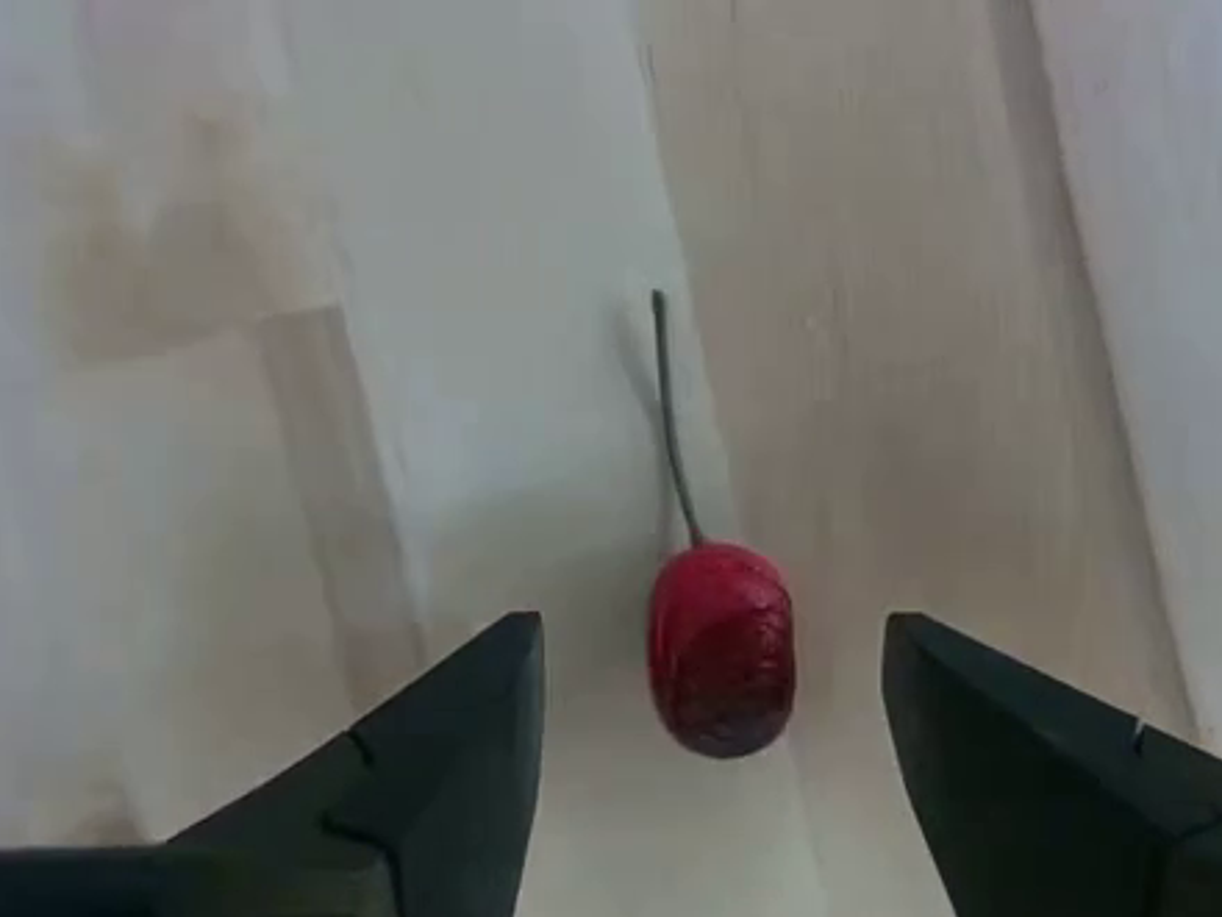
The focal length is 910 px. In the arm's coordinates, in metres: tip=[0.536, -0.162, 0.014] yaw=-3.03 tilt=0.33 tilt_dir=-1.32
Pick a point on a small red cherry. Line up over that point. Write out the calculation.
Small red cherry: at (720, 646)
Spot straight below the gripper: (740, 647)
Error right in the picture ≈ -0.002 m
Error up in the picture ≈ 0.001 m
Picture right, in the arm's axes = (cos(yaw), sin(yaw)) = (cos(-3.03), sin(-3.03)) = (-0.994, -0.111)
Picture up, in the arm's axes = (-sin(yaw), cos(yaw)) = (0.111, -0.994)
Move = error right · picture right + error up · picture up = -0.002 · (-0.994, -0.111) + 0.001 · (0.111, -0.994) = (0.002, -0.001) m
Target = tip + move = (0.536, -0.162) + (0.002, -0.001) = (0.538, -0.163) m
Length of the move = √(0.002² + (-0.001)²) = 0.002 m
Lined up before moving (within 0.02 m)? 0.002 < 0.02, so yes
